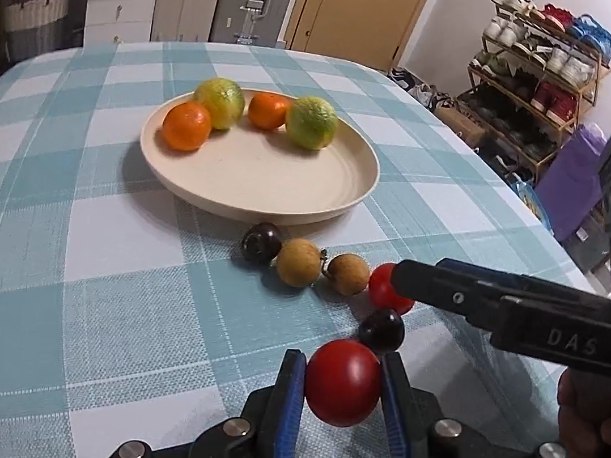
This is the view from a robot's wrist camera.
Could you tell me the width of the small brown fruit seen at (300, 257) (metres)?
0.032 meters.

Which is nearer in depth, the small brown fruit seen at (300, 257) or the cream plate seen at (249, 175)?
The small brown fruit.

